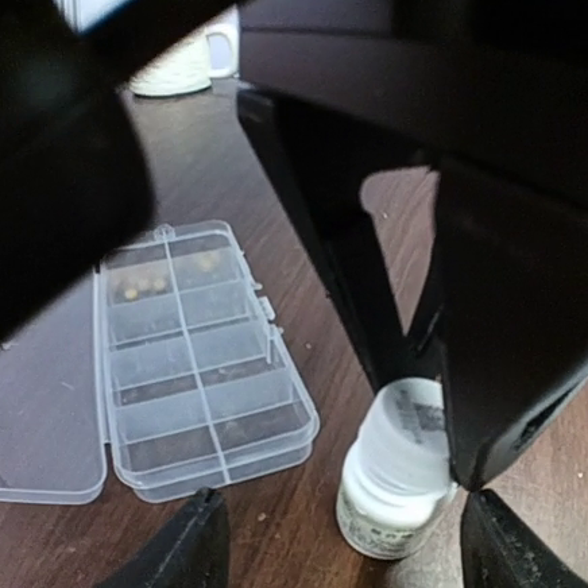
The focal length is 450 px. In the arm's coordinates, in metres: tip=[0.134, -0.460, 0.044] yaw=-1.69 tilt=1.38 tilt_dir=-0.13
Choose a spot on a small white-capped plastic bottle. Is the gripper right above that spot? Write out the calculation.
Small white-capped plastic bottle: at (397, 490)
Spot straight below the gripper: (345, 512)
Gap right in the image ~ 0.011 m
Gap up in the image ~ 0.002 m
Image right, in the arm's axes = (cos(yaw), sin(yaw)) = (cos(-1.69), sin(-1.69)) = (-0.119, -0.993)
Image up, in the arm's axes = (-sin(yaw), cos(yaw)) = (0.993, -0.119)
Move = gap right * image right + gap up * image up = 0.011 * (-0.119, -0.993) + 0.002 * (0.993, -0.119) = (0.001, -0.011) m
Goal = tip + move = (0.134, -0.460) + (0.001, -0.011) = (0.135, -0.471) m
Distance to move = sqrt(0.001**2 + (-0.011)**2) = 0.011 m
Lined up (within 0.02 m)? 0.011 < 0.02, so yes
